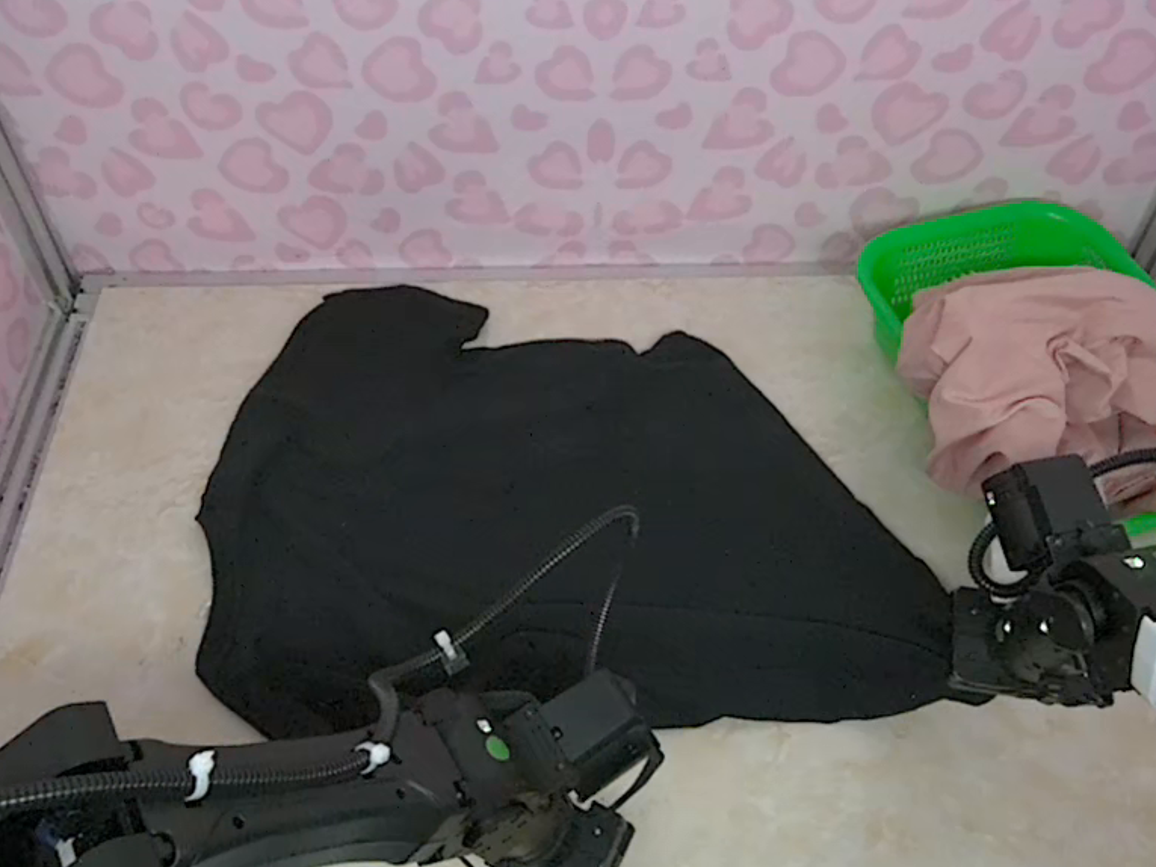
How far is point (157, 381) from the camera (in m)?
1.15
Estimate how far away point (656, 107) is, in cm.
110.8
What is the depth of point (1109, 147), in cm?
114.8
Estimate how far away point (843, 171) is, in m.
1.17
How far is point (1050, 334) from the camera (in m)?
0.91
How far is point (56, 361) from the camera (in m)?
1.20
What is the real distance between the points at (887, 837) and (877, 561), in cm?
24.0
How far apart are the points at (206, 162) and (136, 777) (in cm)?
80.7
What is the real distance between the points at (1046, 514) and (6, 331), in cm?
100.8
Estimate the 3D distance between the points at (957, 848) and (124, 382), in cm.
87.0
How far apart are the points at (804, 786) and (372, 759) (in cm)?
46.4
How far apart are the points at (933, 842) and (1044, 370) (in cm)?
37.5
